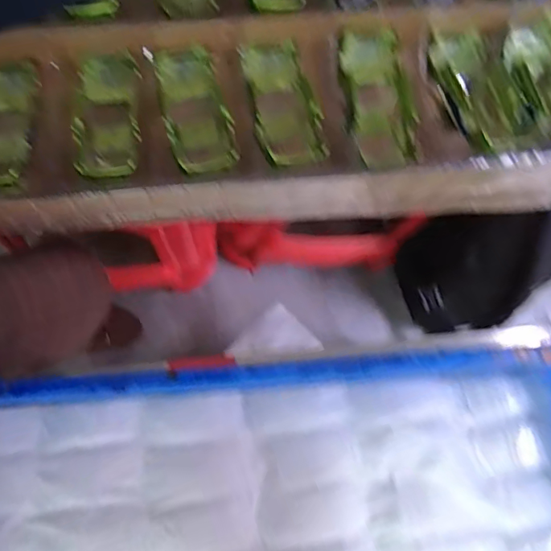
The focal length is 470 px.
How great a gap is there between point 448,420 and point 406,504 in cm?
7.5

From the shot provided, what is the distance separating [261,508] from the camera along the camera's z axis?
0.382m

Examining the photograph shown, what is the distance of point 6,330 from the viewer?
40.0cm

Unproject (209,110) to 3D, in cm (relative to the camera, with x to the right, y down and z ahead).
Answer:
(-6.4, -15.3, 41.6)

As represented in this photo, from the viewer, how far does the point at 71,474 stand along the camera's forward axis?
360 millimetres

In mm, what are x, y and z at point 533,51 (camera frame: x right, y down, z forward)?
(239, -217, 480)

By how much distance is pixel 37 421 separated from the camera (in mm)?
358

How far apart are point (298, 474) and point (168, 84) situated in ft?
1.141

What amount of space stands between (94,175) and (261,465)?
0.874 ft

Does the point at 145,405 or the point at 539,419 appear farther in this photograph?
the point at 539,419

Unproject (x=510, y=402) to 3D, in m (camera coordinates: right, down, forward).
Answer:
(0.189, 0.104, 0.438)

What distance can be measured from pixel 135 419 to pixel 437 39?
0.437 metres

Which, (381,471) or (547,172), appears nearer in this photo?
(381,471)

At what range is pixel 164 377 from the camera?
33.8 cm

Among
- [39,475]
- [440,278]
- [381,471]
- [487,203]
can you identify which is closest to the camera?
[39,475]

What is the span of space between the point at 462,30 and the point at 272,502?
0.451 m

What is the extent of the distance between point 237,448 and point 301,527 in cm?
7.6

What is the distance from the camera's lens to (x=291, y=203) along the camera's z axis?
422 millimetres

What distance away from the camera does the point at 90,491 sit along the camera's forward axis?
1.180 ft

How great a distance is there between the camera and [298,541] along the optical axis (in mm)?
386

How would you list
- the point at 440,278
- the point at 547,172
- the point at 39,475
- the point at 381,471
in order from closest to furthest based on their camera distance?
the point at 39,475
the point at 381,471
the point at 547,172
the point at 440,278

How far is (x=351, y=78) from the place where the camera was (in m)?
0.420
